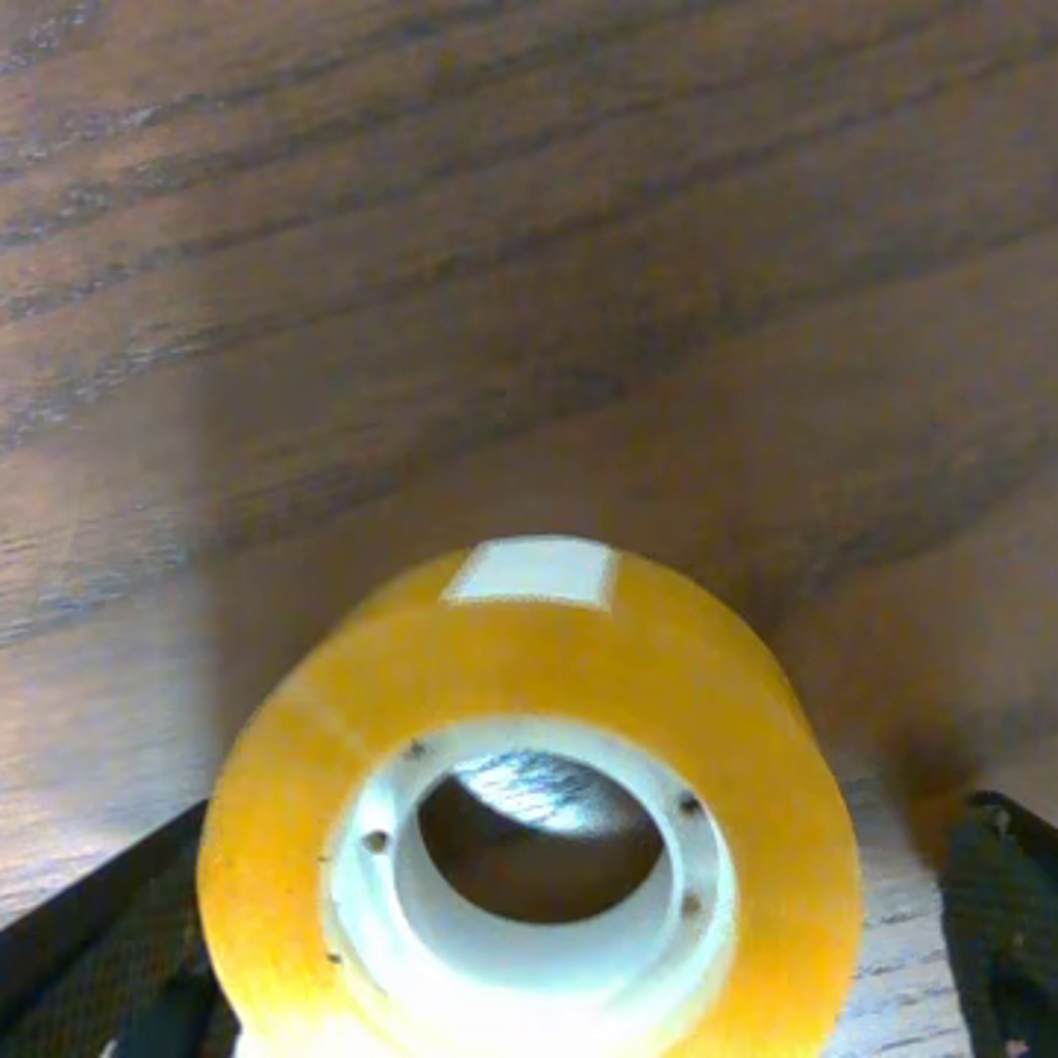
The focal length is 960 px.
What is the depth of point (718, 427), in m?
0.088
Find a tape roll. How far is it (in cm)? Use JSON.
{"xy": [536, 648], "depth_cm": 7.1}
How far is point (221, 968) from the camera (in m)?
0.080
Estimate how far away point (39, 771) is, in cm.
9.8
